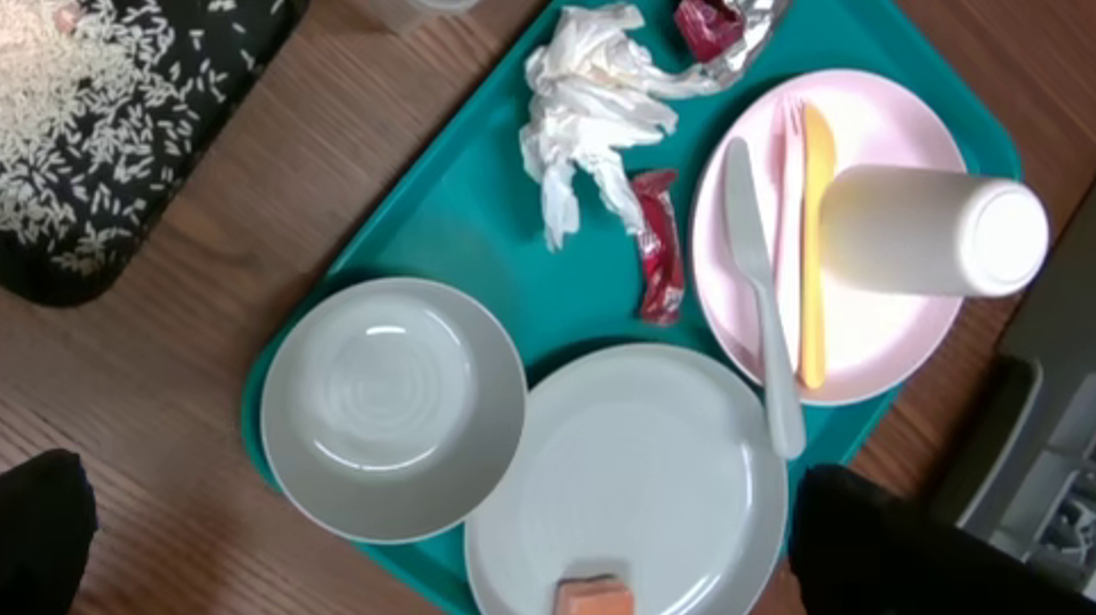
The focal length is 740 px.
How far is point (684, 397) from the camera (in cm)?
41.3
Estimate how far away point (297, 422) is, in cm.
36.1
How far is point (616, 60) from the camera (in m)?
0.351
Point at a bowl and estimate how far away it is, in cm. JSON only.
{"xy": [393, 413], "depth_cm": 37.6}
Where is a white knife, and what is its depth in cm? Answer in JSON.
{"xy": [780, 386], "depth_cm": 39.6}
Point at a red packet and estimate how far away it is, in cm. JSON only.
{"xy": [657, 244], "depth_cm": 39.3}
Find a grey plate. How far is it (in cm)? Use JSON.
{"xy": [671, 479], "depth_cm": 41.5}
